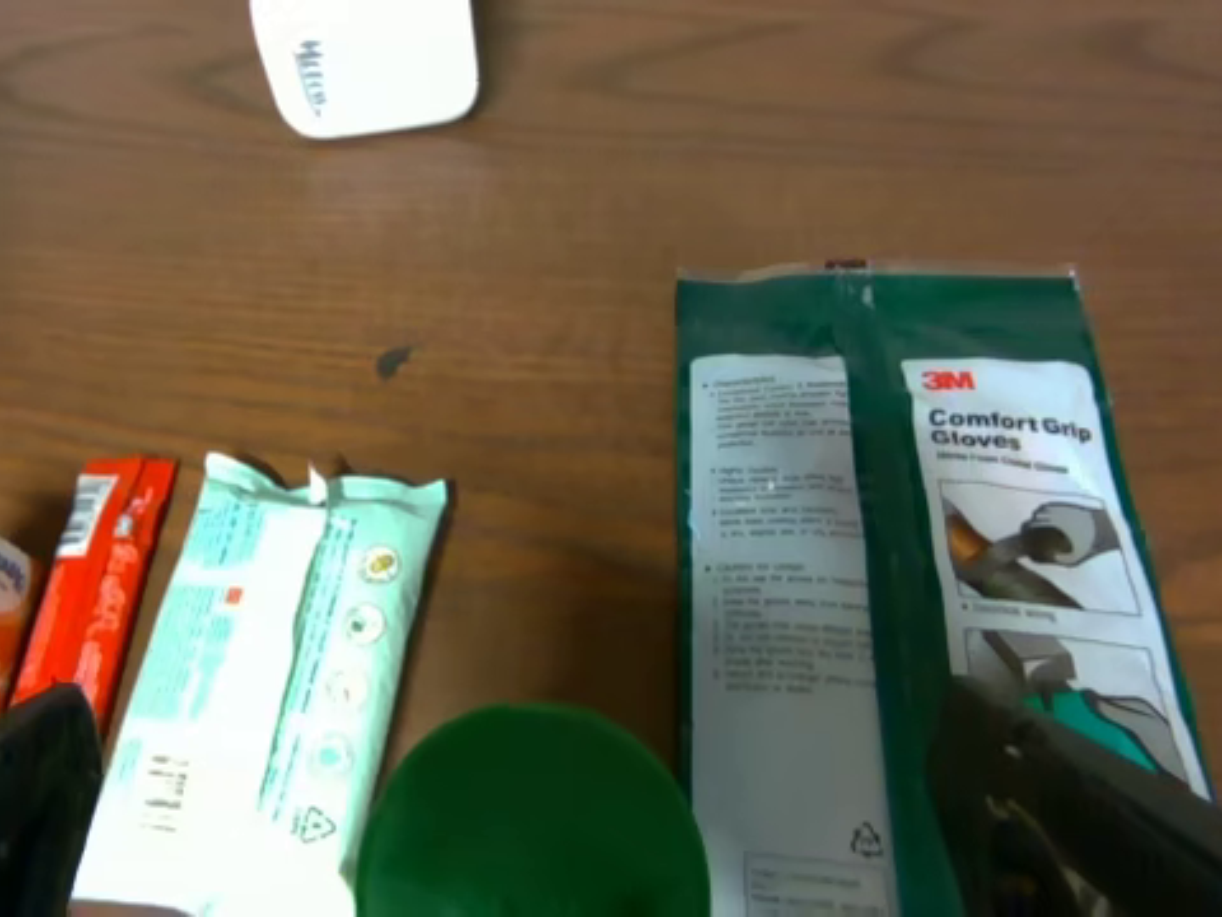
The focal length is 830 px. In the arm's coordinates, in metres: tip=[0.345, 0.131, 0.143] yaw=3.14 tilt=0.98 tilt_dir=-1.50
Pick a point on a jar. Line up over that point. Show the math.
Jar: at (535, 829)
Where the gripper would land: (539, 831)
Gap right in the picture ≈ 0.000 m
Gap up in the picture ≈ 0.000 m
Picture right, in the arm's axes = (cos(yaw), sin(yaw)) = (cos(3.14), sin(3.14)) = (-1.000, 0.002)
Picture up, in the arm's axes = (-sin(yaw), cos(yaw)) = (-0.002, -1.000)
Move = gap right * picture right + gap up * picture up = 0.000 * (-1.000, 0.002) + 0.000 * (-0.002, -1.000) = (0.000, 0.000) m
Goal = tip + move = (0.345, 0.131) + (0.000, 0.000) = (0.345, 0.131) m
Distance to move = sqrt(0.000^2 + 0.000^2) = 0.000 m
Already lined up (within 0.02 m)? 0.000 < 0.02, so yes
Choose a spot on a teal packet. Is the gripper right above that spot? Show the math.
Teal packet: at (268, 673)
Where the gripper would land: (539, 831)
Gap right in the picture ≈ -0.080 m
Gap up in the picture ≈ 0.048 m
Picture right, in the arm's axes = (cos(yaw), sin(yaw)) = (cos(3.14), sin(3.14)) = (-1.000, 0.002)
Picture up, in the arm's axes = (-sin(yaw), cos(yaw)) = (-0.002, -1.000)
Move = gap right * picture right + gap up * picture up = -0.080 * (-1.000, 0.002) + 0.048 * (-0.002, -1.000) = (0.080, -0.048) m
Goal = tip + move = (0.345, 0.131) + (0.080, -0.048) = (0.425, 0.083) m
Distance to move = sqrt(0.080^2 + (-0.048)^2) = 0.093 m
Lined up (within 0.02 m)? 0.093 >= 0.02, so no
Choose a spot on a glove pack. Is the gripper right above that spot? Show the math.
Glove pack: at (892, 587)
Where the gripper would land: (539, 831)
Gap right in the picture ≈ 0.098 m
Gap up in the picture ≈ 0.071 m
Picture right, in the arm's axes = (cos(yaw), sin(yaw)) = (cos(3.14), sin(3.14)) = (-1.000, 0.002)
Picture up, in the arm's axes = (-sin(yaw), cos(yaw)) = (-0.002, -1.000)
Move = gap right * picture right + gap up * picture up = 0.098 * (-1.000, 0.002) + 0.071 * (-0.002, -1.000) = (-0.098, -0.071) m
Goal = tip + move = (0.345, 0.131) + (-0.098, -0.071) = (0.247, 0.060) m
Distance to move = sqrt((-0.098)^2 + (-0.071)^2) = 0.121 m
Lined up (within 0.02 m)? 0.121 >= 0.02, so no
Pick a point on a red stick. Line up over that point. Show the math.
Red stick: at (105, 599)
Where the gripper would land: (539, 831)
Gap right in the picture ≈ -0.143 m
Gap up in the picture ≈ 0.076 m
Picture right, in the arm's axes = (cos(yaw), sin(yaw)) = (cos(3.14), sin(3.14)) = (-1.000, 0.002)
Picture up, in the arm's axes = (-sin(yaw), cos(yaw)) = (-0.002, -1.000)
Move = gap right * picture right + gap up * picture up = -0.143 * (-1.000, 0.002) + 0.076 * (-0.002, -1.000) = (0.143, -0.076) m
Goal = tip + move = (0.345, 0.131) + (0.143, -0.076) = (0.488, 0.055) m
Distance to move = sqrt(0.143^2 + (-0.076)^2) = 0.162 m
Already lined up (within 0.02 m)? 0.162 >= 0.02, so no
